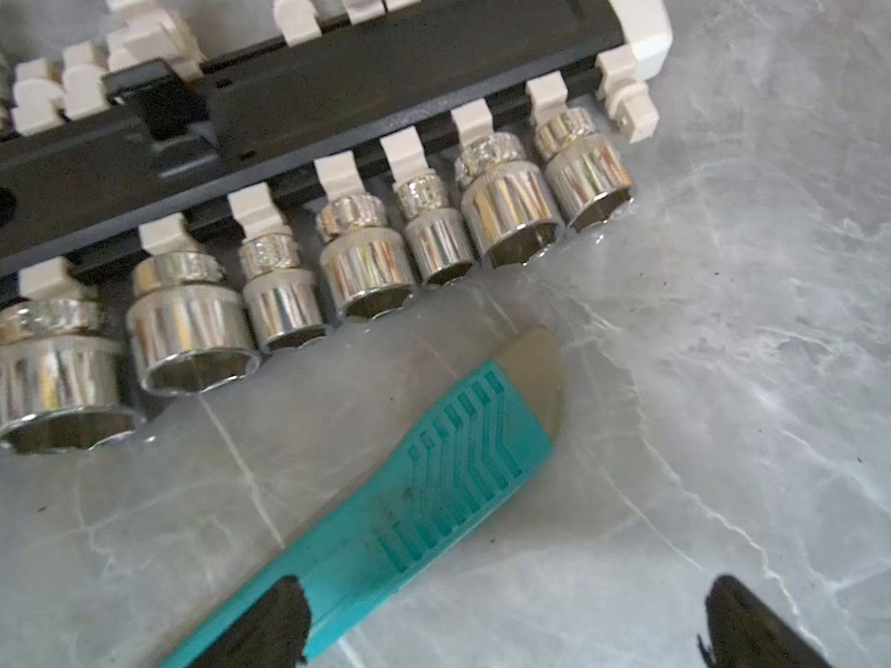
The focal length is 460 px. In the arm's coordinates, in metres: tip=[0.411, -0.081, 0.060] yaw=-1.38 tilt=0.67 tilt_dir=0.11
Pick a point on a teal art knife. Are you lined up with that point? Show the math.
Teal art knife: pixel (421, 502)
Going straight down, the gripper lands at: (496, 553)
Error right in the picture ≈ -0.021 m
Error up in the picture ≈ 0.016 m
Picture right, in the arm's axes = (cos(yaw), sin(yaw)) = (cos(-1.38), sin(-1.38)) = (0.190, -0.982)
Picture up, in the arm's axes = (-sin(yaw), cos(yaw)) = (0.982, 0.190)
Move = error right × picture right + error up × picture up = -0.021 × (0.190, -0.982) + 0.016 × (0.982, 0.190) = (0.012, 0.024) m
Goal = tip + move = (0.411, -0.081) + (0.012, 0.024) = (0.423, -0.057) m
Distance to move = √(0.012² + 0.024²) = 0.027 m
Lined up (within 0.02 m)? 0.027 ≥ 0.02, so no
